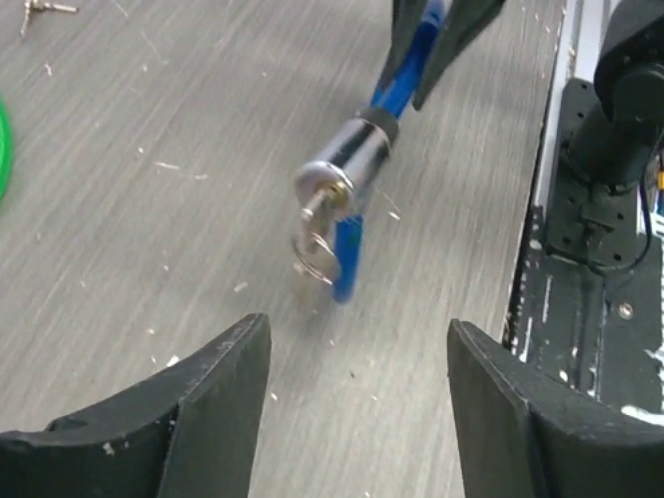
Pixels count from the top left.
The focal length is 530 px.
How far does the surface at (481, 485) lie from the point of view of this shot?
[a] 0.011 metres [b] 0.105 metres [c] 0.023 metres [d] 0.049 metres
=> b
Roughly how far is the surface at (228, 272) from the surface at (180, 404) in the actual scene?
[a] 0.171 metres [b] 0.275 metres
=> b
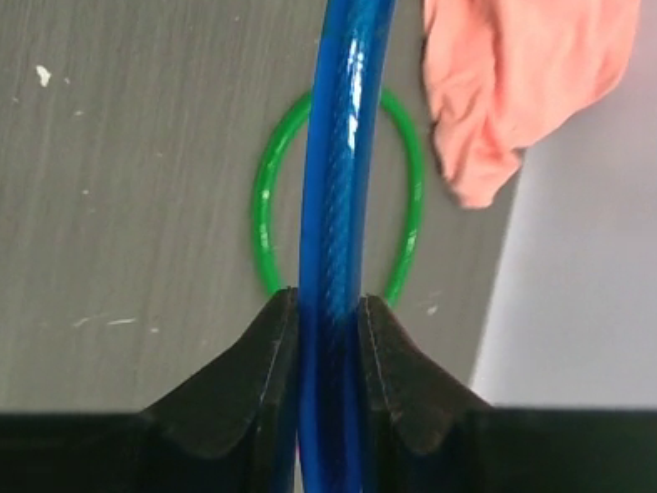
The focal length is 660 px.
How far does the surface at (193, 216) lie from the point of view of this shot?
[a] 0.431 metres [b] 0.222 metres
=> a
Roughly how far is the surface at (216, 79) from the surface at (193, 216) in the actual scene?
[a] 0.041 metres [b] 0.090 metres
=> b
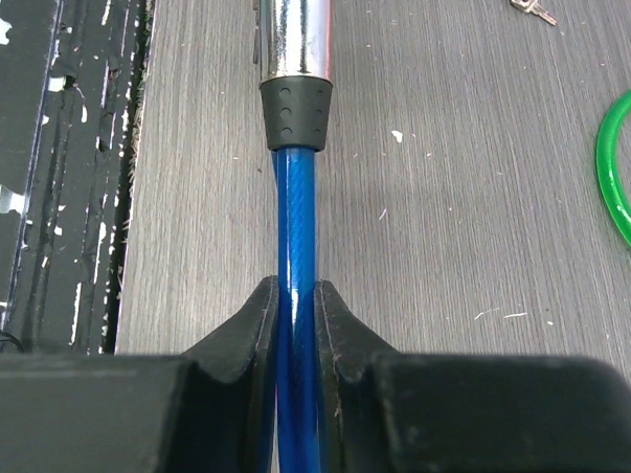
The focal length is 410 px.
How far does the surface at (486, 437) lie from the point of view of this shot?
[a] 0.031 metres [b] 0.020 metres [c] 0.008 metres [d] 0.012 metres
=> a
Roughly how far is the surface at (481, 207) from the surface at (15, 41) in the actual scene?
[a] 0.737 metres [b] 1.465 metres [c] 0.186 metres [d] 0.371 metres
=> d
